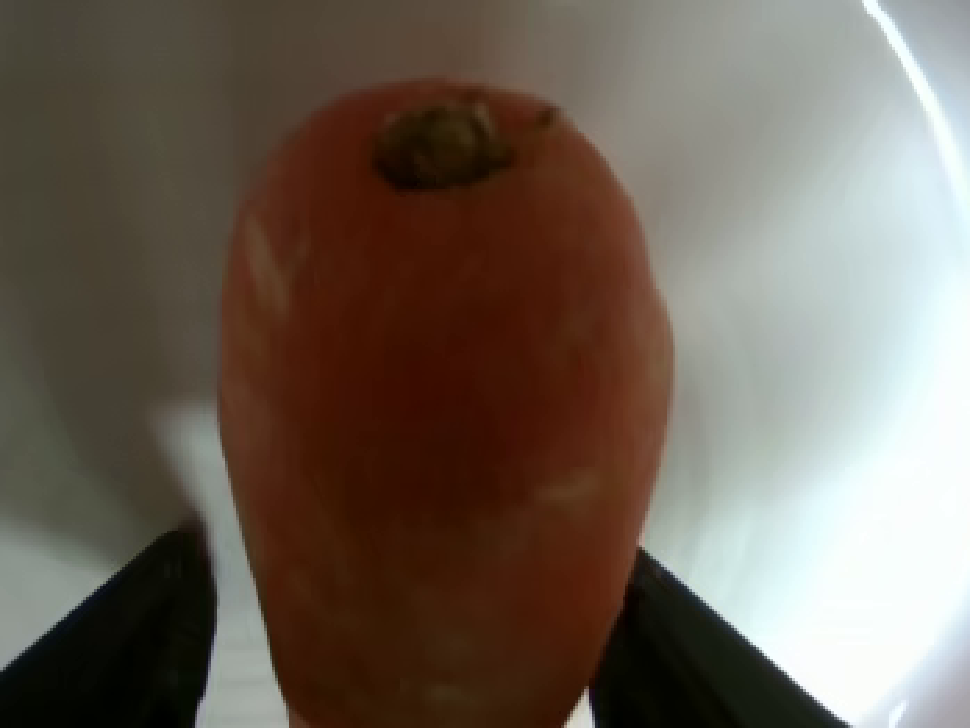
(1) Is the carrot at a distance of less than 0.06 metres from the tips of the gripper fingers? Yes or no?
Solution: yes
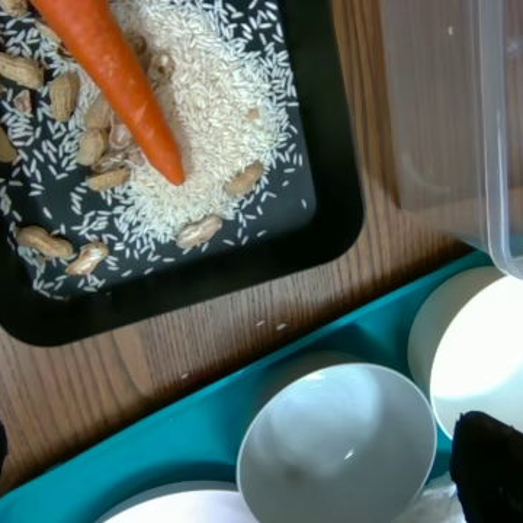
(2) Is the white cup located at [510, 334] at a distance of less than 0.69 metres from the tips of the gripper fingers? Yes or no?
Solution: yes
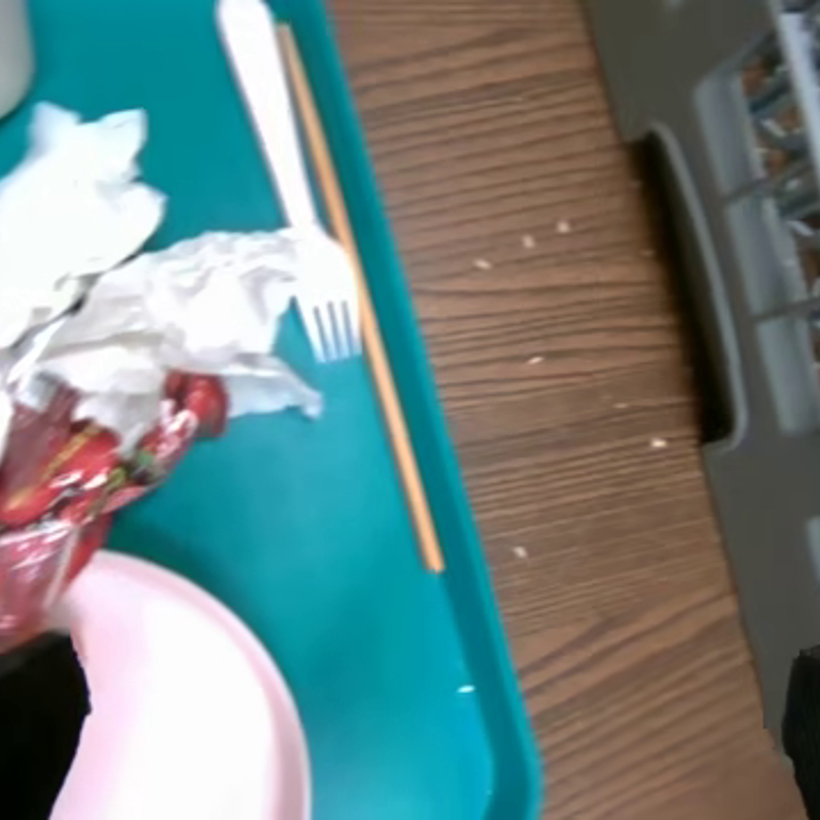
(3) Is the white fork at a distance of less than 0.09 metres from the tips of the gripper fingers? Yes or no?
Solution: no
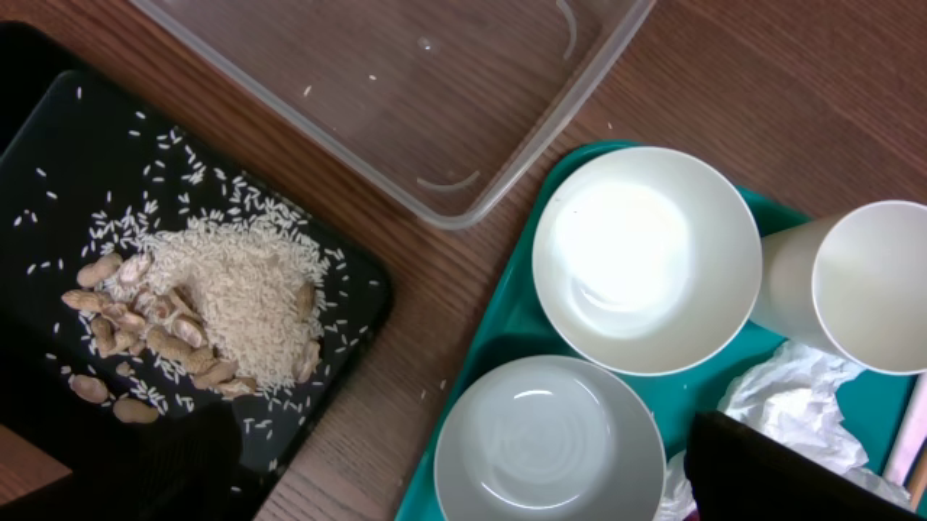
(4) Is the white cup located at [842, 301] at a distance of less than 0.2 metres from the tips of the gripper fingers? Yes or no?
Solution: no
